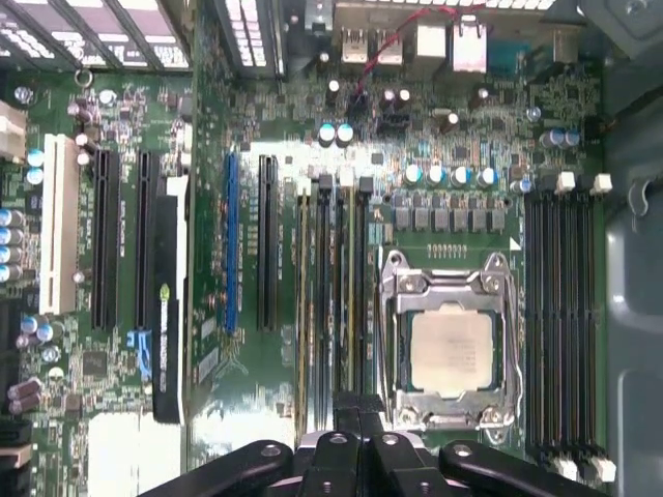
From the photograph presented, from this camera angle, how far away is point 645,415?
20.3 cm

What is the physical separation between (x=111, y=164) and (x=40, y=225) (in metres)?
0.048

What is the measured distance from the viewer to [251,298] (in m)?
0.214

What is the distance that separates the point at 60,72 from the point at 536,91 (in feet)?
0.841

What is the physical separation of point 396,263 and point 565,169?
0.110 metres

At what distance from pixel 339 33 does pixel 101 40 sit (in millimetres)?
112

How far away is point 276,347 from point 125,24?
0.163 meters

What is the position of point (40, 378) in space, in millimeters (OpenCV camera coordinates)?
(-146, 63, 205)

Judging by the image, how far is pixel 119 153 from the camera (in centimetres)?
21.1

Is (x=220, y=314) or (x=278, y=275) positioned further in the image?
(x=278, y=275)

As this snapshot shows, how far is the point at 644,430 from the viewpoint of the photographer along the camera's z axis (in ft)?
0.667

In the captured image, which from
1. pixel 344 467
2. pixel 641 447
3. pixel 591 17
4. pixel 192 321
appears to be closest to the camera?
pixel 344 467

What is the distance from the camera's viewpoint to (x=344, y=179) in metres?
0.201

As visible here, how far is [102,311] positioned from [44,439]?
73mm

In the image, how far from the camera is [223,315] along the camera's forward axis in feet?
0.638

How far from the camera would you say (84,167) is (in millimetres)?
208

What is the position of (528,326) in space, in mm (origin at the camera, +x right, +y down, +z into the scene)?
(109, 39, 223)

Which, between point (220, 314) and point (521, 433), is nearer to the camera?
point (220, 314)

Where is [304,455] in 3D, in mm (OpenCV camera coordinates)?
(-7, 54, 110)

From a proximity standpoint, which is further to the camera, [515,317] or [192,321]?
[515,317]

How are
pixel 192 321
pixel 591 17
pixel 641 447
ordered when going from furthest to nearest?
pixel 641 447, pixel 591 17, pixel 192 321

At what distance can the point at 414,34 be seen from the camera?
199 millimetres

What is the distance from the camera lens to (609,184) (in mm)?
209
